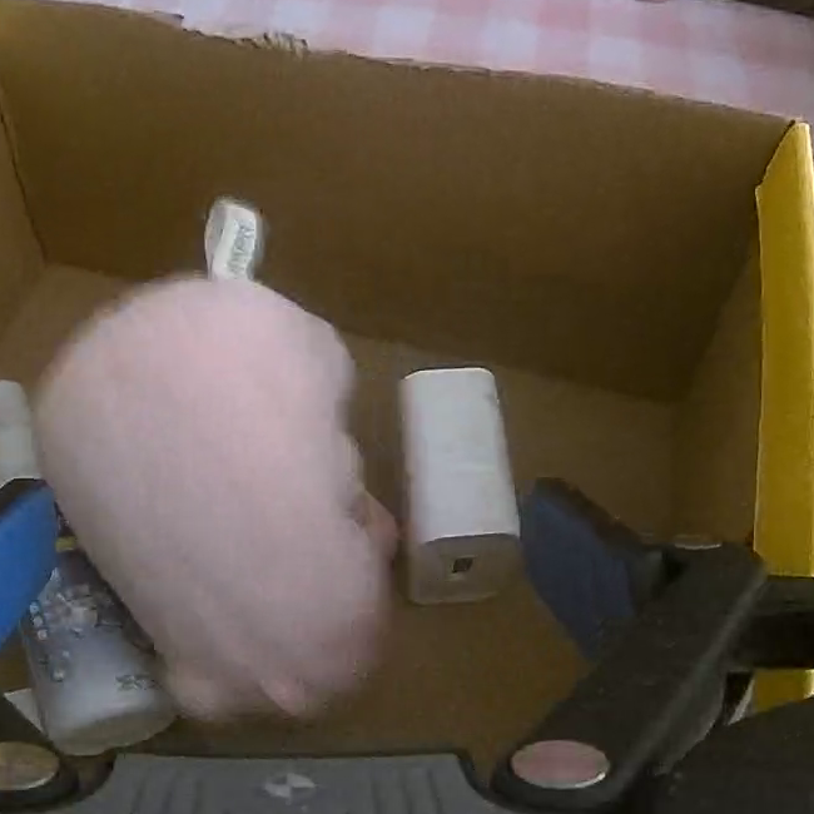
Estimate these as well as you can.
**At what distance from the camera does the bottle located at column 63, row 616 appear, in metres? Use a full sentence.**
Seen from the camera, the bottle located at column 63, row 616 lies at a depth of 0.217 m.

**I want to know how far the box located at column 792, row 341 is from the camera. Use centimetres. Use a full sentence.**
Seen from the camera, the box located at column 792, row 341 lies at a depth of 16.9 cm.

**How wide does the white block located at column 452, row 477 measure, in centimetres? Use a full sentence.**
For the white block located at column 452, row 477, the width is 2.8 cm.

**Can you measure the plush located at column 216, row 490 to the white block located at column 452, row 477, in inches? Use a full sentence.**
Between the plush located at column 216, row 490 and the white block located at column 452, row 477, the distance is 2.5 in.

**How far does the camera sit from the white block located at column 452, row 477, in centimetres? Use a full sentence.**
The white block located at column 452, row 477 sits 22.7 cm from the camera.

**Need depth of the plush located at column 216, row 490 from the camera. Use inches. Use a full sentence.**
The plush located at column 216, row 490 is at a depth of 7.9 in.

